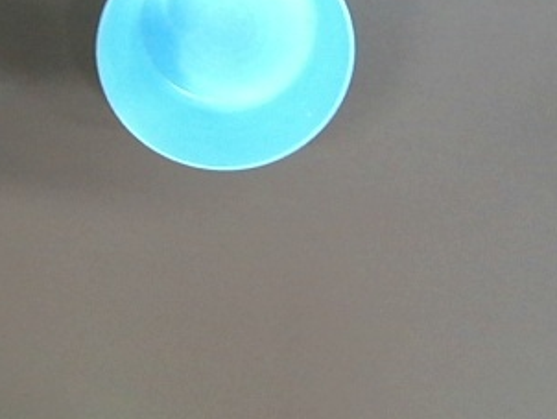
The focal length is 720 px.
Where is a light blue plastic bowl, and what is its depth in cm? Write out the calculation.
Pixel: (225, 35)
Edges: (96, 48), (353, 48)
Size in pixels = 353 - 96 = 257 px
Actual size ~ 12.0 cm
Distance from the camera = focal length * actual size / size in pixels = 720 * 12.0 / 257 = 33.6 cm
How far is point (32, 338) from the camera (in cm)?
49.1
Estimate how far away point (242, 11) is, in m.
0.36
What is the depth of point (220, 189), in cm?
42.2
